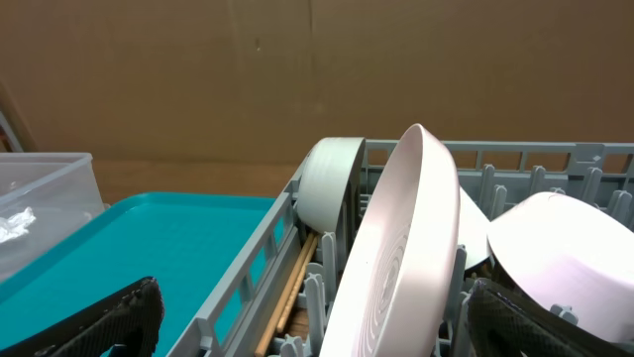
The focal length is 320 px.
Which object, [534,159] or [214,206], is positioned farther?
[214,206]

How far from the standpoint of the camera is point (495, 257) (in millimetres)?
255

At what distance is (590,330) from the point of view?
0.682ft

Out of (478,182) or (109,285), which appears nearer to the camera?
(109,285)

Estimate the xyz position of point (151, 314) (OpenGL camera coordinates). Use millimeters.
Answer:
(-46, -39, -89)

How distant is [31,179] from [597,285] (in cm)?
72.2

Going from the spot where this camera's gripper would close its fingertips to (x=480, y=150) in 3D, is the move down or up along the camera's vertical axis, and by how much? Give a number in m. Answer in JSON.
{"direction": "up", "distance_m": 0.069}

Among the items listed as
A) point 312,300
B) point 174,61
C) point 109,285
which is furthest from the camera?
point 174,61

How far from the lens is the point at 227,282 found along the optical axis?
0.729 feet

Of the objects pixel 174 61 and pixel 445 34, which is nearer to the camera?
pixel 445 34

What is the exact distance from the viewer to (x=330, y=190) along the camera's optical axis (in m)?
0.304

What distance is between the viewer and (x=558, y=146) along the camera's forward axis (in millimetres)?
377

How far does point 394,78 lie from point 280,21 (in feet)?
0.709

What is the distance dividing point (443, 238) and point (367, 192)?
0.363 meters

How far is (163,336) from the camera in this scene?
0.980ft

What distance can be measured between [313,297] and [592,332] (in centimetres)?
18.5

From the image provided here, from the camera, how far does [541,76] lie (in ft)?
1.615

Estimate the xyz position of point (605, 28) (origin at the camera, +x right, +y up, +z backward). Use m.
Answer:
(0.410, 0.209, -0.449)

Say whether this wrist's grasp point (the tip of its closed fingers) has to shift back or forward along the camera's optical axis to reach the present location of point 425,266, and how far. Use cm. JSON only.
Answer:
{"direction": "forward", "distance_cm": 2.2}

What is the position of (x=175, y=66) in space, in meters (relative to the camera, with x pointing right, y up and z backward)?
(-0.271, 0.216, -0.626)

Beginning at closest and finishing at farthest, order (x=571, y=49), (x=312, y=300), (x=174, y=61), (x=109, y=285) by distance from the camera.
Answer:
1. (x=312, y=300)
2. (x=109, y=285)
3. (x=571, y=49)
4. (x=174, y=61)

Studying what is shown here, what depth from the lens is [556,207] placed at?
25.7 centimetres

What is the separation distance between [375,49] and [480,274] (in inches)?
15.41

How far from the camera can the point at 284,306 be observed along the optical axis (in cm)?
29.3

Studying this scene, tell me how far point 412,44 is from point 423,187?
449mm

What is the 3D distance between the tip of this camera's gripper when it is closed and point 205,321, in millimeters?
130

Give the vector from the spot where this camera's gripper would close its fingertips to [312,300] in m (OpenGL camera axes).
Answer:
(-0.001, -0.057, -0.145)
